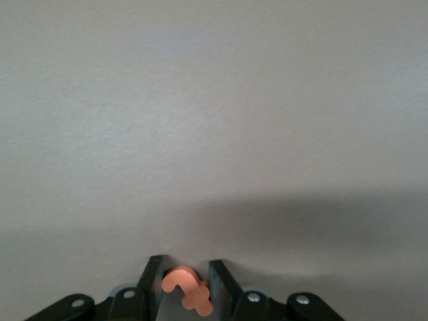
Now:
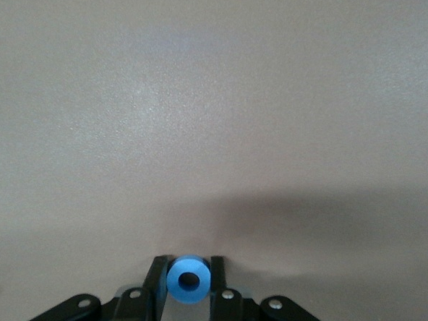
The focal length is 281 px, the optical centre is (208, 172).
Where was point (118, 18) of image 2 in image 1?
[63, 119]
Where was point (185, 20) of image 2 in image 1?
[125, 124]
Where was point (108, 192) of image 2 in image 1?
[50, 287]
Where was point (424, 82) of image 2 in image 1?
[354, 194]
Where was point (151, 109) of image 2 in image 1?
[92, 208]
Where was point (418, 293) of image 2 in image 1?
out of view
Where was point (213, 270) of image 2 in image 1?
on the gripper
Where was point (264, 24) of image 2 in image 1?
[200, 131]
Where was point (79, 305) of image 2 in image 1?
on the gripper
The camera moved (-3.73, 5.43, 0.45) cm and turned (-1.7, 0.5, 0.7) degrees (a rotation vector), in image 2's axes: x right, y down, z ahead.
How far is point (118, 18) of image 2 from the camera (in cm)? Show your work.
Match in image 1: (63, 119)
Lens distortion: small
Without the rotation = (63, 119) rotated by (1.7, -0.5, -0.7) degrees = (58, 112)
Disparity in y = 112 - 18 = 94 px
Pixels from centre = 112 - 172 = -60 px
Depth = (focal length * move down - pixels from centre * move ahead) / disparity = (281 * 5.43 - (-60) * 0.45) / 94 = (1525.83 - (-27)) / 94 = 1552.83 / 94 = 16.5 cm
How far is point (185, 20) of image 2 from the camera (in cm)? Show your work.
Match in image 1: (125, 124)
Lens distortion: small
Without the rotation = (125, 124) rotated by (1.7, -0.5, -0.7) degrees = (121, 116)
Disparity in y = 116 - 20 = 96 px
Pixels from centre = 116 - 172 = -56 px
Depth = (focal length * move down - pixels from centre * move ahead) / disparity = (281 * 5.43 - (-56) * 0.45) / 96 = (1525.83 - (-25.2)) / 96 = 1551.03 / 96 = 16.2 cm
